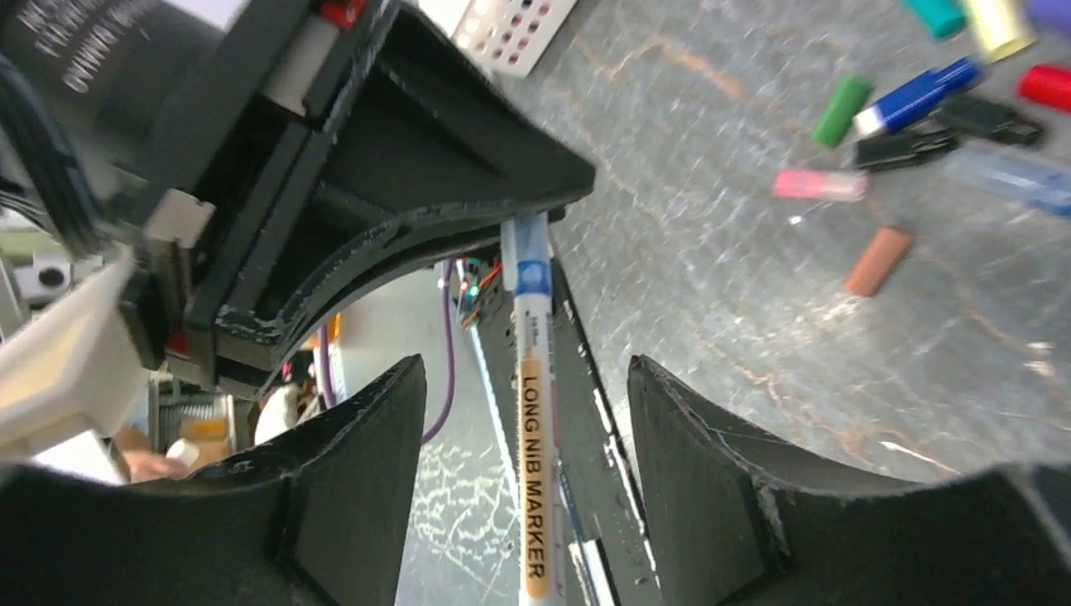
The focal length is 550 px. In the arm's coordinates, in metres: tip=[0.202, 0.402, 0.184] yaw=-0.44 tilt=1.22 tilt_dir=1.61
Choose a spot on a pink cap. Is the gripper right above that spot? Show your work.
Pink cap: at (837, 186)
Where the gripper would land: (526, 366)
Offset right in the image ≈ 0.018 m
Offset up in the image ≈ 0.081 m
Image right, in the arm's axes = (cos(yaw), sin(yaw)) = (cos(-0.44), sin(-0.44)) = (0.905, -0.426)
Image up, in the arm's axes = (-sin(yaw), cos(yaw)) = (0.426, 0.905)
Move = offset right × image right + offset up × image up = 0.018 × (0.905, -0.426) + 0.081 × (0.426, 0.905) = (0.051, 0.066) m
New position = tip + move = (0.202, 0.402) + (0.051, 0.066) = (0.253, 0.468) m
Length of the move = √(0.051² + 0.066²) = 0.083 m
Lined up (within 0.02 m)? 0.083 ≥ 0.02, so no
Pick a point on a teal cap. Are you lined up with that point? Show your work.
Teal cap: at (950, 24)
Where the gripper would land: (526, 366)
Offset right in the image ≈ 0.064 m
Offset up in the image ≈ 0.135 m
Image right, in the arm's axes = (cos(yaw), sin(yaw)) = (cos(-0.44), sin(-0.44)) = (0.905, -0.426)
Image up, in the arm's axes = (-sin(yaw), cos(yaw)) = (0.426, 0.905)
Move = offset right × image right + offset up × image up = 0.064 × (0.905, -0.426) + 0.135 × (0.426, 0.905) = (0.115, 0.095) m
New position = tip + move = (0.202, 0.402) + (0.115, 0.095) = (0.317, 0.497) m
Length of the move = √(0.115² + 0.095²) = 0.149 m
Lined up (within 0.02 m)? 0.149 ≥ 0.02, so no
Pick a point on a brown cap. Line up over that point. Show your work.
Brown cap: at (891, 243)
Where the gripper would land: (526, 366)
Offset right in the image ≈ 0.039 m
Offset up in the image ≈ 0.051 m
Image right, in the arm's axes = (cos(yaw), sin(yaw)) = (cos(-0.44), sin(-0.44)) = (0.905, -0.426)
Image up, in the arm's axes = (-sin(yaw), cos(yaw)) = (0.426, 0.905)
Move = offset right × image right + offset up × image up = 0.039 × (0.905, -0.426) + 0.051 × (0.426, 0.905) = (0.057, 0.030) m
New position = tip + move = (0.202, 0.402) + (0.057, 0.030) = (0.259, 0.432) m
Length of the move = √(0.057² + 0.030²) = 0.064 m
Lined up before the move (within 0.02 m)? 0.064 ≥ 0.02, so no
